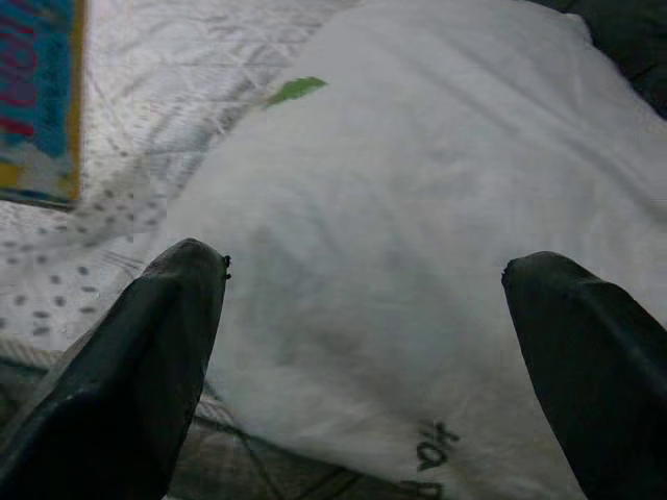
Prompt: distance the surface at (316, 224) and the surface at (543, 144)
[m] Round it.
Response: 0.12 metres

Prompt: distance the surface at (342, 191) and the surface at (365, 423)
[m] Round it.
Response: 0.11 metres

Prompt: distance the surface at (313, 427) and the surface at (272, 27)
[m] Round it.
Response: 0.76 metres

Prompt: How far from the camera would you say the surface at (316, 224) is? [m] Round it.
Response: 0.20 metres

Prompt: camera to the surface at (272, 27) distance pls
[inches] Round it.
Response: 31 inches

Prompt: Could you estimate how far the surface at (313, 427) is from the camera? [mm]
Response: 202 millimetres

